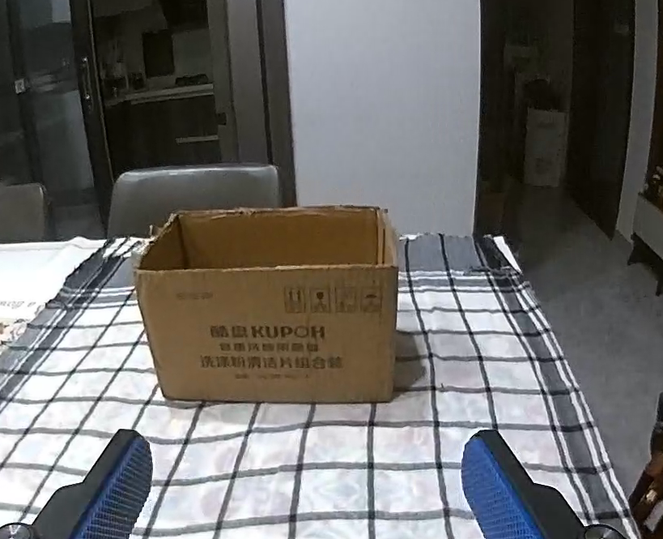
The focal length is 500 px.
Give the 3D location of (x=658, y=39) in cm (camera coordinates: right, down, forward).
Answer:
(161.5, -114.8, 187.9)

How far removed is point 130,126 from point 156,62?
0.64m

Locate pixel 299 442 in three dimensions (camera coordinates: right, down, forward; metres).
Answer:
(-0.028, 0.155, 0.430)

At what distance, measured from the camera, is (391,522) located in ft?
1.15

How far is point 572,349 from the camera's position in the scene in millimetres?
1724

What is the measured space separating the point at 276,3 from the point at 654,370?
182.5 cm

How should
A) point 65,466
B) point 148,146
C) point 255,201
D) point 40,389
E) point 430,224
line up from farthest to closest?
1. point 148,146
2. point 430,224
3. point 255,201
4. point 40,389
5. point 65,466

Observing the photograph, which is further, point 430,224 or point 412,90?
point 430,224

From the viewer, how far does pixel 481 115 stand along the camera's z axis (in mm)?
1477

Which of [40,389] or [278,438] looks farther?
[40,389]

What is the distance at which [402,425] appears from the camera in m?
0.45

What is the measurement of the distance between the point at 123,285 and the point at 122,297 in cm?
4.2

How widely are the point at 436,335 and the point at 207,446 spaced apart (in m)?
0.29

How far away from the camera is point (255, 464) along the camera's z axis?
1.336 ft

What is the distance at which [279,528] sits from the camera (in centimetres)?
34.5

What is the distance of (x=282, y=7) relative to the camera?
1373mm

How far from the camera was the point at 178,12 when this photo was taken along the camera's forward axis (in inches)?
134.43

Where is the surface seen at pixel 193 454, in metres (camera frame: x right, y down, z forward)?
(-0.124, 0.166, 0.417)

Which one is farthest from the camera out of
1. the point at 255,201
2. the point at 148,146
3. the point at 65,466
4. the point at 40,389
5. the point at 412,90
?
the point at 148,146

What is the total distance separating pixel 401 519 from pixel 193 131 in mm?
3514

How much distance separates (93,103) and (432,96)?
1201 mm

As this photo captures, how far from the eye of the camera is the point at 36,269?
79.9cm

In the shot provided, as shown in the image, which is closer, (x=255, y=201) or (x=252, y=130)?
(x=255, y=201)
